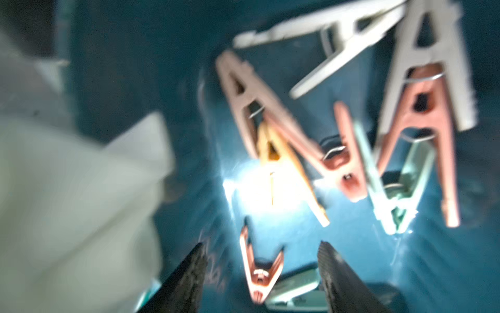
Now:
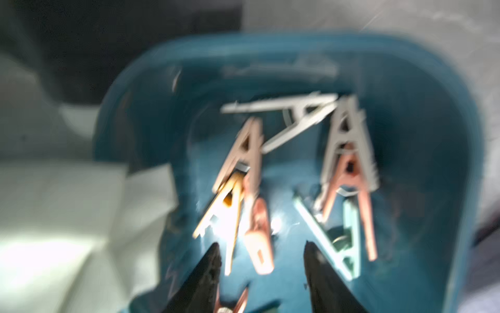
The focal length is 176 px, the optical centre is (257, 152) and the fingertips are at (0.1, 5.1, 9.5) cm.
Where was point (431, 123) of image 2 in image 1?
out of view
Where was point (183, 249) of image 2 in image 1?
[212, 216]
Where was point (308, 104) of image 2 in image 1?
[362, 15]
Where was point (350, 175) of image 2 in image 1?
[421, 113]
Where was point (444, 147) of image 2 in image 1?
out of view
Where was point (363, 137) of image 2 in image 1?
[457, 49]
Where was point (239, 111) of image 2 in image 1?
[259, 43]
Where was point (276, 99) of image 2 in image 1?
[310, 15]
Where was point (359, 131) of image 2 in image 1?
[451, 40]
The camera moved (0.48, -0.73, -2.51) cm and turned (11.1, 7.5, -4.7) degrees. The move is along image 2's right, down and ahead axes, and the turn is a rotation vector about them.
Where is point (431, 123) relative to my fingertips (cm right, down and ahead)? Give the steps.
Match in image 1: out of view, so can't triangulate
Estimated depth ≈ 8.3 cm
Right of the camera = (x - centre x) · depth / focal length = (431 - 257) · 8.3 / 176 = 8.2 cm
Down from the camera = (y - centre y) · depth / focal length = (123 - 152) · 8.3 / 176 = -1.4 cm
Offset = (right, down, depth) - fingertips = (8.2, -1.4, 8.3) - (0.1, 5.1, 9.5) = (8.1, -6.5, -1.2) cm
Between the fingers? no
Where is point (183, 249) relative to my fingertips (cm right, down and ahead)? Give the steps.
Match in image 1: (212, 216)
Lens distortion: small, but non-square pixels can throw off triangulation
Estimated depth ≈ 13.9 cm
Right of the camera ≈ -5.9 cm
Down from the camera ≈ 7.2 cm
Offset = (right, down, depth) - fingertips = (-5.9, 7.2, 13.9) - (0.1, 5.1, 9.5) = (-6.0, 2.1, 4.4) cm
Between the fingers? no
